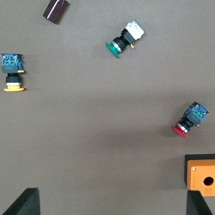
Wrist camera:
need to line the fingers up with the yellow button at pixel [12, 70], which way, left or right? left
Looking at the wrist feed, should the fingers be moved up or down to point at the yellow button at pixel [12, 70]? up
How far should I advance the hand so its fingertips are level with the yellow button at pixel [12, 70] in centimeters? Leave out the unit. 36.2
